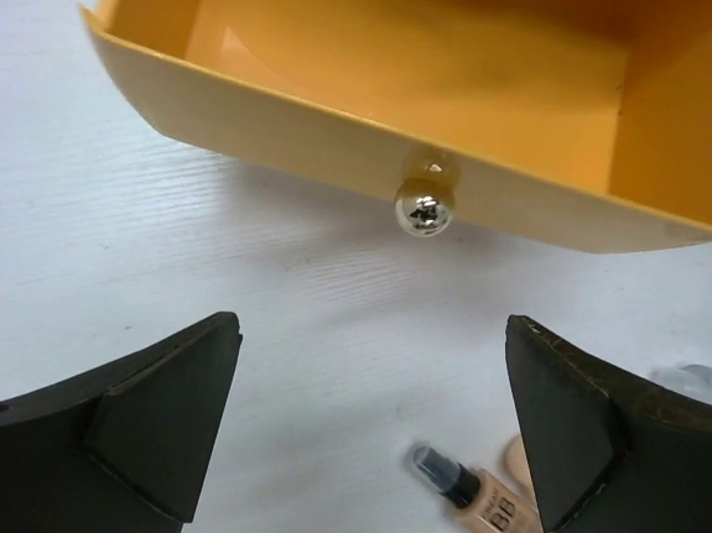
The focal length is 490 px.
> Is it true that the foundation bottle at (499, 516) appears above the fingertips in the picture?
no
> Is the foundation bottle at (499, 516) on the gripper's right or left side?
right
